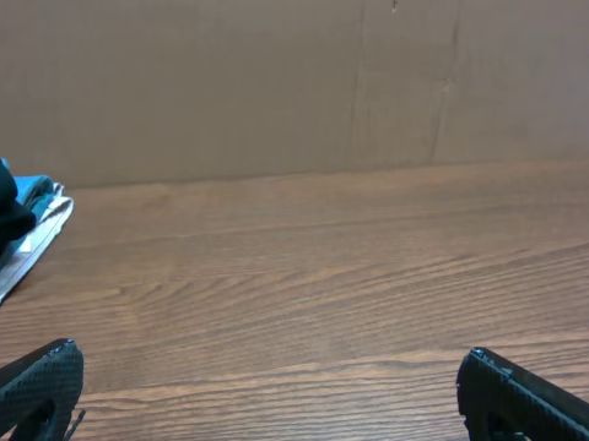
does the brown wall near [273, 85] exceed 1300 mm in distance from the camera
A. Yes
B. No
B
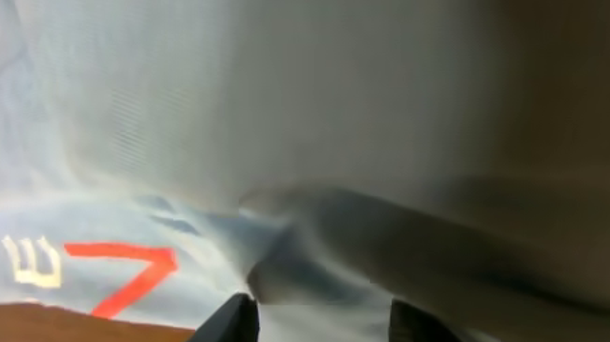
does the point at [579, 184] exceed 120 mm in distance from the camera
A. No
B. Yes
A
